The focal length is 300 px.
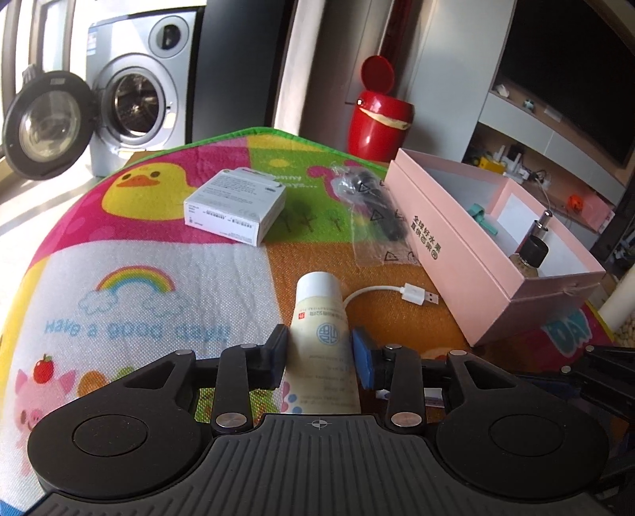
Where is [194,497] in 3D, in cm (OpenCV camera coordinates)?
(-2.3, 4.4, 3.9)

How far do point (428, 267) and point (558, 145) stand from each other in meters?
2.075

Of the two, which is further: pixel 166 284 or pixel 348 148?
pixel 348 148

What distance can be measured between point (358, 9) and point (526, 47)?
1.083m

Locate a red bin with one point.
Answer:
(377,119)

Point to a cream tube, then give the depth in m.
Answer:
(323, 337), 0.135 m

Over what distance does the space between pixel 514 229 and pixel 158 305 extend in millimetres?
421

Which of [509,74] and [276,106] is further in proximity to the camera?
[509,74]

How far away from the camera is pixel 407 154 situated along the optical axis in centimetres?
29.7

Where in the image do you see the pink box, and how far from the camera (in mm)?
(476, 254), 193 mm

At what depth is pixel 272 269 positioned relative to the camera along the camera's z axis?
0.710 ft

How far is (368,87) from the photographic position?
114.5 centimetres

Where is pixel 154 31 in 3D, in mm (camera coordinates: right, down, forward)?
(-657, -924, 779)

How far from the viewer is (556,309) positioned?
0.210 m

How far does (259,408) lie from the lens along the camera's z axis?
132 mm

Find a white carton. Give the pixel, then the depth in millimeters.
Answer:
(234, 206), 223 millimeters

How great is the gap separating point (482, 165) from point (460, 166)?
5.632 ft

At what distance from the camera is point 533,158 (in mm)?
1759

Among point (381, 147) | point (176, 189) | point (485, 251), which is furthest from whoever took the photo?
point (381, 147)

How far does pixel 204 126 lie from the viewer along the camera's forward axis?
1.094 metres

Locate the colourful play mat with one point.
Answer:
[158,277]

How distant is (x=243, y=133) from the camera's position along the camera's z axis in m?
0.392
